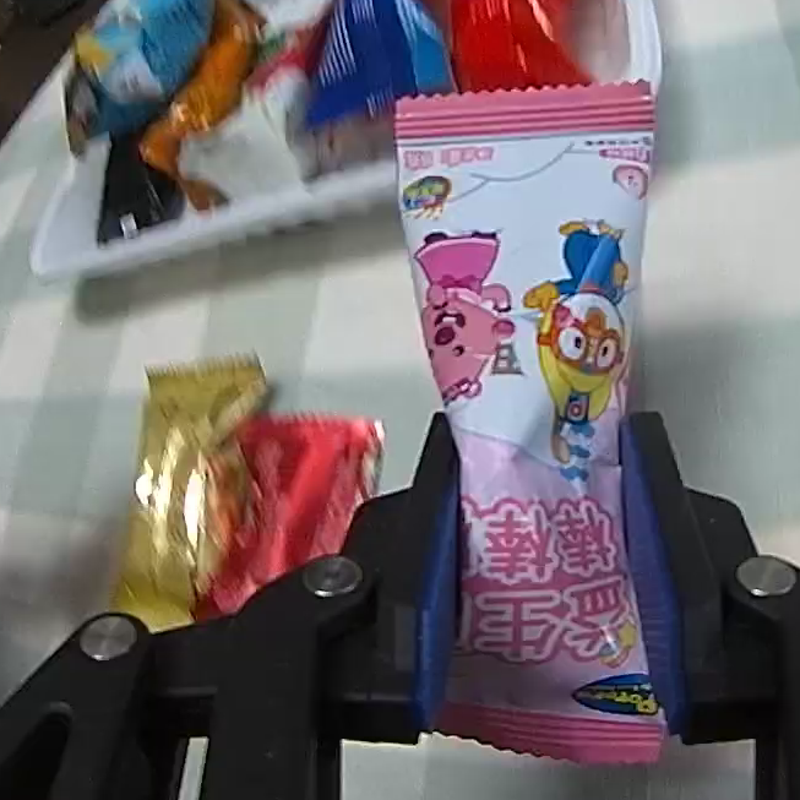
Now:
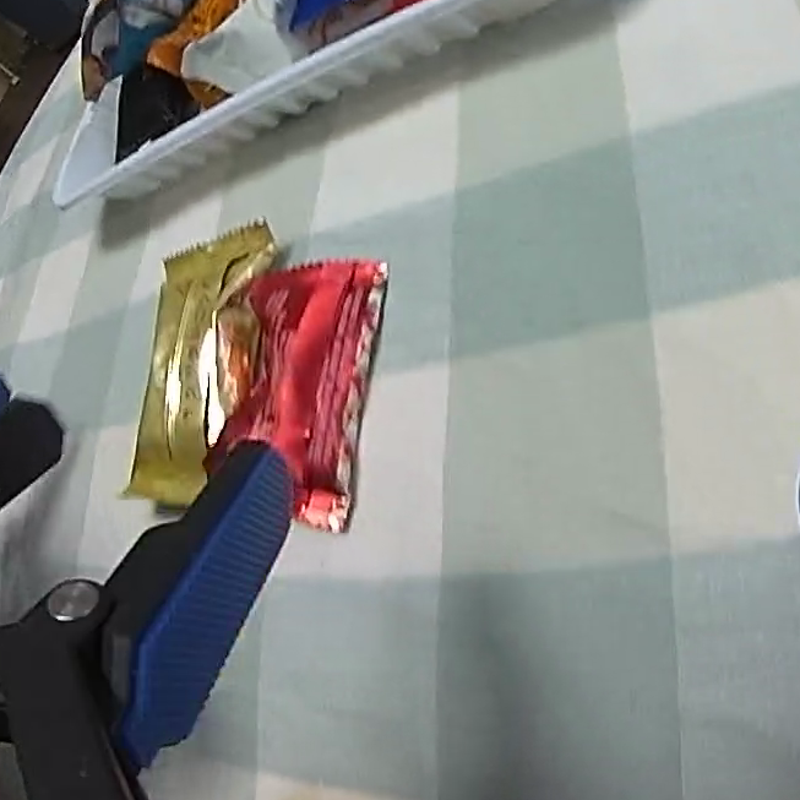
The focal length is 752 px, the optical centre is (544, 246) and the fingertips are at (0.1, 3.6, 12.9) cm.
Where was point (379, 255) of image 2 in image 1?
[374, 416]
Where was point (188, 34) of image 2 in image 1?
[184, 125]
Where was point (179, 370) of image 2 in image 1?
[165, 506]
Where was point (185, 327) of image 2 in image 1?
[171, 460]
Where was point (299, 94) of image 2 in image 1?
[298, 212]
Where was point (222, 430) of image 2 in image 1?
[212, 581]
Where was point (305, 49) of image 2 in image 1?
[312, 162]
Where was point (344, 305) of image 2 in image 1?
[338, 471]
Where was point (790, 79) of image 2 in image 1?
out of view
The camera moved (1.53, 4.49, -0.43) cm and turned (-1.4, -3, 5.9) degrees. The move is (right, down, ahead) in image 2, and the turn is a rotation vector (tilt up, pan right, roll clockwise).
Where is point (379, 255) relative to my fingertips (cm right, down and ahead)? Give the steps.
Match in image 1: (374, 416)
Lens distortion: small
Corrected for the turn = (374, 416) rotated by (1.4, 3, -5.9) degrees = (433, 410)
Parallax in y = 410 − 255 = 155 px
Pixels from centre = 410 − 246 = 164 px
Depth = (focal length × move down − pixels from centre × move ahead) ÷ parallax = (752 × 4.49 − 164 × (-0.43)) ÷ 155 = (3376.48 − (-70.52)) ÷ 155 = 3447 ÷ 155 = 22.2 cm
Right of the camera = (x − centre x) × depth ÷ focal length = (379 − 544) × 22.2 ÷ 752 = -4.9 cm
Down from the camera = (y − centre y) × depth ÷ focal length = (255 − 246) × 22.2 ÷ 752 = 0.3 cm
From the fingertips = (right, down, depth) − fingertips = (-4.9, 0.3, 22.2) − (0.1, 3.6, 12.9) = (-5.0, -3.3, 9.3) cm
If I closed now, would that point be between the fingertips? no
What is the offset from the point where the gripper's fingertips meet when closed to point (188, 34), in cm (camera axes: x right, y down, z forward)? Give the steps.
Match in image 1: (184, 125)
Lens distortion: too large to triangulate
Depth ≈ 27.8 cm
Right of the camera ≈ -14.8 cm
Down from the camera ≈ -8.8 cm
From the fingertips = (right, down, depth) − fingertips = (-14.8, -8.8, 27.8) − (0.1, 3.6, 12.9) = (-14.9, -12.4, 14.9) cm
If I closed now, would that point be between the fingertips? no
